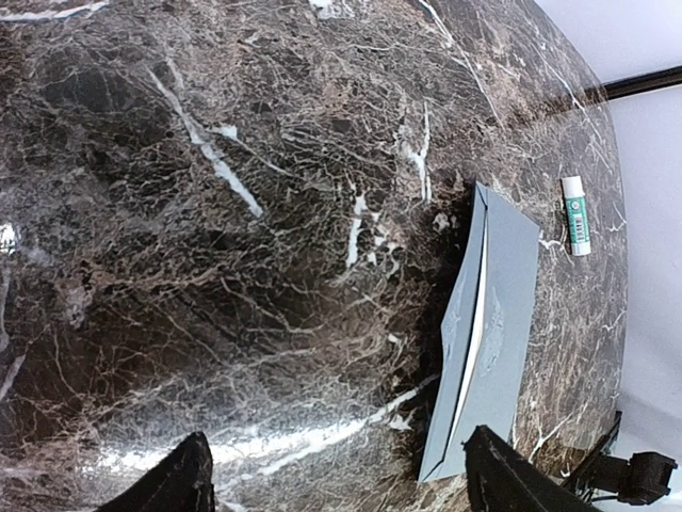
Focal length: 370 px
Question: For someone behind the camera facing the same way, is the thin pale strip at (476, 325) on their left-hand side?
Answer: no

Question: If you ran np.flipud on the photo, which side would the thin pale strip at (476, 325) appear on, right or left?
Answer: right

